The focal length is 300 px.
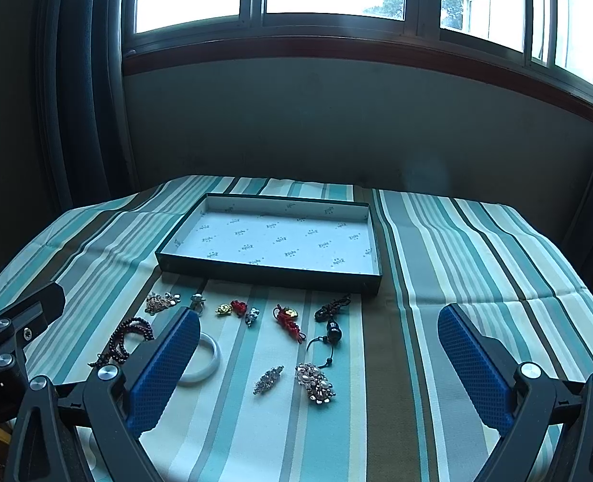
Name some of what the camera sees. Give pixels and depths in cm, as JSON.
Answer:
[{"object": "silver crystal brooch", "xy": [268, 380], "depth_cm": 27.9}, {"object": "pearl-studded brooch", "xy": [315, 382], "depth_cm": 27.1}, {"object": "red knotted charm", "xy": [289, 321], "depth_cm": 34.4}]

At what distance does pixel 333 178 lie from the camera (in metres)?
0.98

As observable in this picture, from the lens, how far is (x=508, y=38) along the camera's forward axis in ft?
2.31

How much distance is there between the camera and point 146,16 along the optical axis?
793mm

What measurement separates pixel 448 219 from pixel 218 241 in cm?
49.6

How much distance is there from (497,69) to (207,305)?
106.9 centimetres

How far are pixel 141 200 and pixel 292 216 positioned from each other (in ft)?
1.38

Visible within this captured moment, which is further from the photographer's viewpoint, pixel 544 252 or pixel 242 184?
pixel 242 184

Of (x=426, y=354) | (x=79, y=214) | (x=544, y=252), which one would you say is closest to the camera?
(x=426, y=354)

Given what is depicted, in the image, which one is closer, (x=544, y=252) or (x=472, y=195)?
(x=544, y=252)

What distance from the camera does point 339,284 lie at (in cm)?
38.8

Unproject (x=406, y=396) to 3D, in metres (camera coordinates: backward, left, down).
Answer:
(-0.261, -0.112, 0.165)

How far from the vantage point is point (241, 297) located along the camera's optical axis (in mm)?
389

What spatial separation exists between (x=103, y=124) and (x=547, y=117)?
1.62 meters

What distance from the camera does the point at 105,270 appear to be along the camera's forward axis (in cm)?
42.1

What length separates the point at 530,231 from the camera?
0.55 metres

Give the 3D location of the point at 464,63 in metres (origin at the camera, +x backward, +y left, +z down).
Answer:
(-0.694, -0.528, -0.568)

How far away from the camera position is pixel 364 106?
0.83 m
